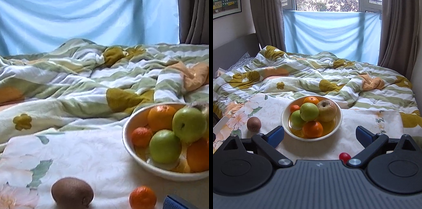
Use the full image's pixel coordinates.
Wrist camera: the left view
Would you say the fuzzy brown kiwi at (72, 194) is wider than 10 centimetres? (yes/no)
No
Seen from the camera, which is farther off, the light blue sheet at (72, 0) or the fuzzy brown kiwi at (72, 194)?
The light blue sheet is further.
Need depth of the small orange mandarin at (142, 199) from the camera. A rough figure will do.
33 centimetres or so.
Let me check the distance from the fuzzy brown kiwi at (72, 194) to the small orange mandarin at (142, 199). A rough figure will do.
I'd say 9 centimetres.
